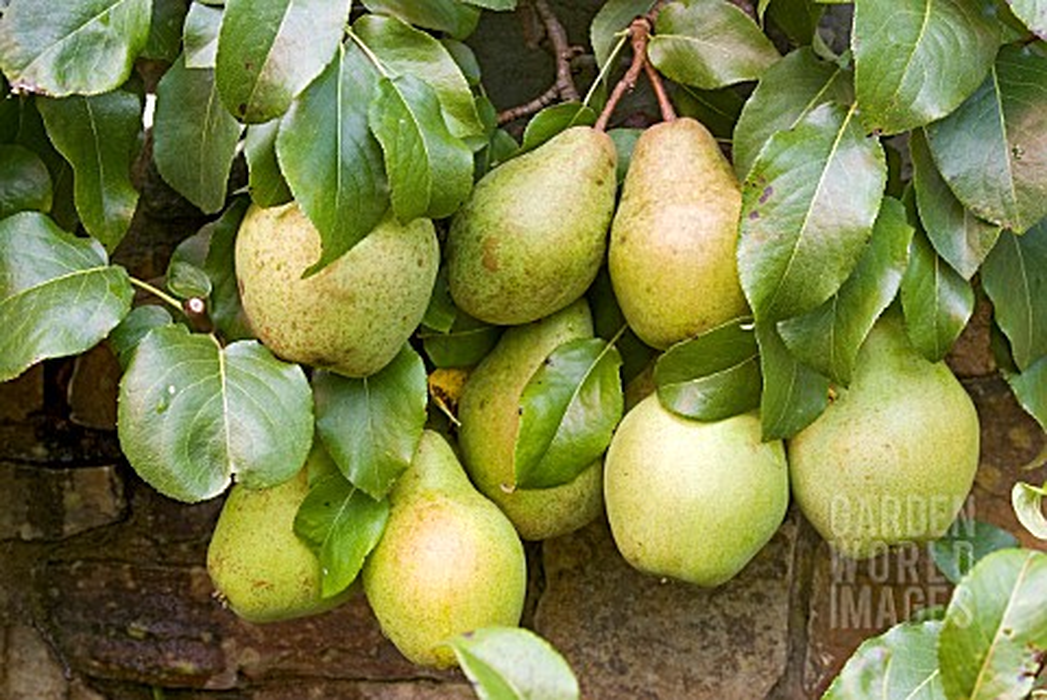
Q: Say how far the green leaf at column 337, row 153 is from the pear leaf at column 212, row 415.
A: Roughly 0.116 metres.
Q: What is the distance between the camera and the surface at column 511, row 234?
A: Around 0.828 metres.
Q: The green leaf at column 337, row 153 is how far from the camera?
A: Around 0.769 metres.
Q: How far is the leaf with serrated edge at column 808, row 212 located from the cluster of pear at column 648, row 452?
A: About 0.119 metres apart.
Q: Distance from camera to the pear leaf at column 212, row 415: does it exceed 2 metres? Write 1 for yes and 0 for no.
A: 0
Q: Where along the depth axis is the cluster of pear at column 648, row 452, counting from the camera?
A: Maybe 0.825 metres.
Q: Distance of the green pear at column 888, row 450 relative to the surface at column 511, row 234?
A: Looks like 0.173 metres.
